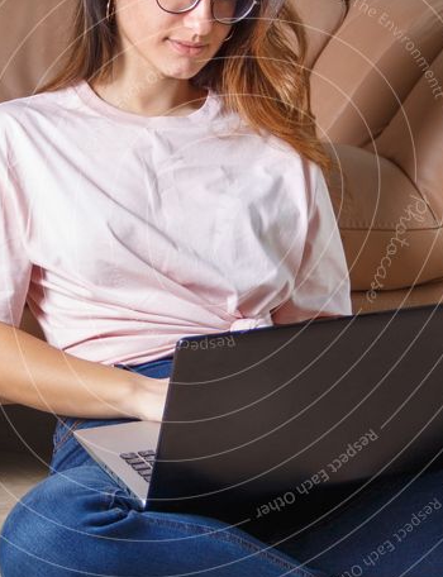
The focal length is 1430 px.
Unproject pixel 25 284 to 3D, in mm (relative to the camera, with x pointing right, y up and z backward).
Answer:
(-190, 4, -1389)

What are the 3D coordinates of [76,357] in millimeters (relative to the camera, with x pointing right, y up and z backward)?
(-138, -65, -1360)

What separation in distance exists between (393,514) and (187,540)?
0.23m

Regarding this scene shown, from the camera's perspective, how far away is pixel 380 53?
2.25 meters

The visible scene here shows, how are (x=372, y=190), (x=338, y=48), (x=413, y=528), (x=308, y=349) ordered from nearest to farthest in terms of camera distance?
(x=308, y=349) → (x=413, y=528) → (x=372, y=190) → (x=338, y=48)

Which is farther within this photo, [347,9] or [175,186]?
[347,9]

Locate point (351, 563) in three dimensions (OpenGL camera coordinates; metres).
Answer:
(0.12, -0.26, -1.37)

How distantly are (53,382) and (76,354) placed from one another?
103mm

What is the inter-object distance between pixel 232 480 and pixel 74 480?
0.14 metres

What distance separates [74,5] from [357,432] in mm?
1529

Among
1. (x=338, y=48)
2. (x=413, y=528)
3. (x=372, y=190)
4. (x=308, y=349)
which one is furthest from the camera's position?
(x=338, y=48)

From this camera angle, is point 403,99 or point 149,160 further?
point 403,99

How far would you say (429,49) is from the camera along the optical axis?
2.20 meters

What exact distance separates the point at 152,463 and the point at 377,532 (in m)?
0.24

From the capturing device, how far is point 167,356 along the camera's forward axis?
1405 millimetres

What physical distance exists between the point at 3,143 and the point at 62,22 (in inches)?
48.1

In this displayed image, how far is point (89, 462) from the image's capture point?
133cm

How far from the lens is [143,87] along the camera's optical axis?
1.47 m

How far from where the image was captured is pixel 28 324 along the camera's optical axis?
1.80m

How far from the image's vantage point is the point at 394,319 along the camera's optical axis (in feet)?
3.90

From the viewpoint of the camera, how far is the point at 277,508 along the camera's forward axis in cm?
131

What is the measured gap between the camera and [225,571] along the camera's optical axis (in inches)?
49.1

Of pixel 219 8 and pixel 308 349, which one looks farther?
pixel 219 8
